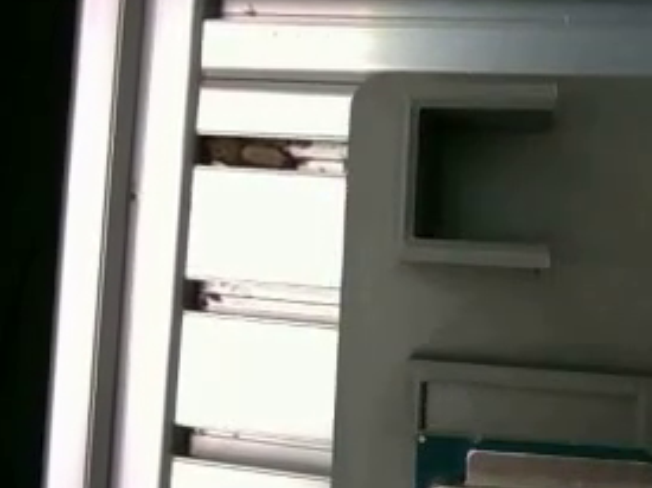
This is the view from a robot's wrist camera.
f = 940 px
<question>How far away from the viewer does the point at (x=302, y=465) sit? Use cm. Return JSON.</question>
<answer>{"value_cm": 25.0}</answer>
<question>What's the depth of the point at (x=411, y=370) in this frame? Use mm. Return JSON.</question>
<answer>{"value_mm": 226}</answer>
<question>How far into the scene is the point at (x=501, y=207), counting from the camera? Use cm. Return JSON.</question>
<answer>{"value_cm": 23.5}</answer>
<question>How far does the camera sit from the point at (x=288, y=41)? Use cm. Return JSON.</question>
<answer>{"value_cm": 24.9}</answer>
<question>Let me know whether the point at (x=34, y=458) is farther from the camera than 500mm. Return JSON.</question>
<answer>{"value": true}</answer>
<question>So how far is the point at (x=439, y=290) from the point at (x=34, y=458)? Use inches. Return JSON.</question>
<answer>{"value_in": 37.1}</answer>
